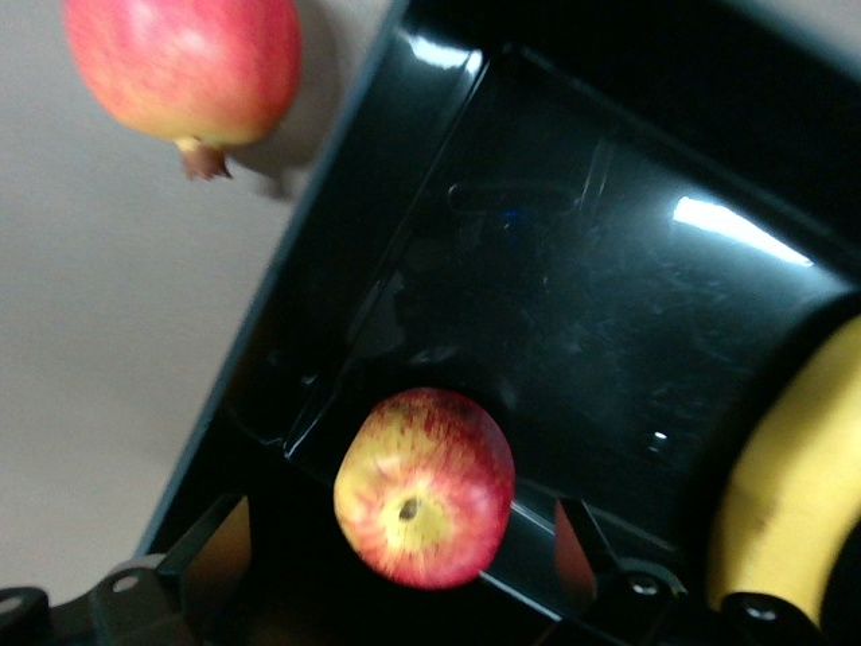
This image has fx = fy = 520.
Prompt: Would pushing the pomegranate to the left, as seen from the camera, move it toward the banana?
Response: No.

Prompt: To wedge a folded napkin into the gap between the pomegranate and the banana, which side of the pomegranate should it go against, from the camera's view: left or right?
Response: Right.

